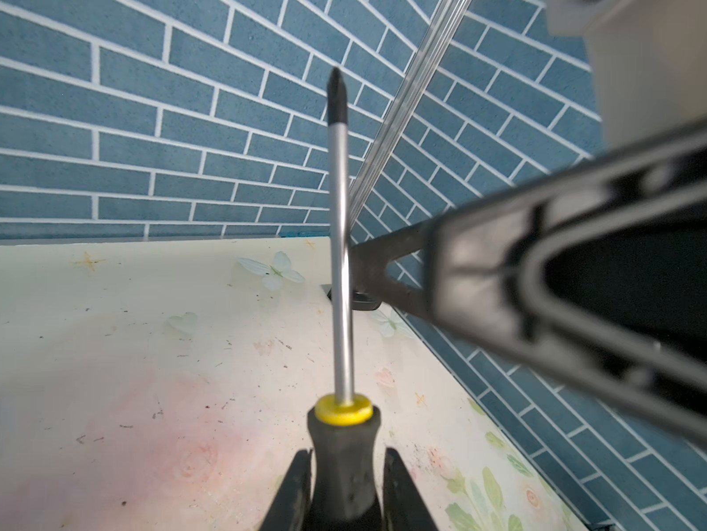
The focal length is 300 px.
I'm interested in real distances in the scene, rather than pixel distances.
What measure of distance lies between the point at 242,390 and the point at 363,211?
473mm

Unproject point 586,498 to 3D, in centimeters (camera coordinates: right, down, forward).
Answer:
(38.5, 35.8, 47.5)

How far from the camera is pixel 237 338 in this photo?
371mm

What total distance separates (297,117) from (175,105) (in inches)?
6.96

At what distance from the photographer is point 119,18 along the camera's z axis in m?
0.30

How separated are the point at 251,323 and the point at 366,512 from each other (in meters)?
0.36

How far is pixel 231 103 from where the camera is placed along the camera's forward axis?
0.41 m

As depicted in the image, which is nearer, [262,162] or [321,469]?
[321,469]

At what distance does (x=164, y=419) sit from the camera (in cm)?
26.6

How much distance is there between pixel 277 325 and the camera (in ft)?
1.38

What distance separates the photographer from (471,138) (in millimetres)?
550

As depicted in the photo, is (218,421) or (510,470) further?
(510,470)

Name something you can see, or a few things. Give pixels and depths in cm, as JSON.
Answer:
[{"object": "screwdriver", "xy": [341, 275], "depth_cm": 8.4}]

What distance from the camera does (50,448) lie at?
21.5 cm

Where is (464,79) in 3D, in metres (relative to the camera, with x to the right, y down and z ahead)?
(0.194, -0.302, 0.549)

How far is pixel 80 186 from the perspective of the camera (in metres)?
0.36

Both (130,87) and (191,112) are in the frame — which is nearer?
(130,87)

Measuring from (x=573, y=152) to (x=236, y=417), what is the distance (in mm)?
568
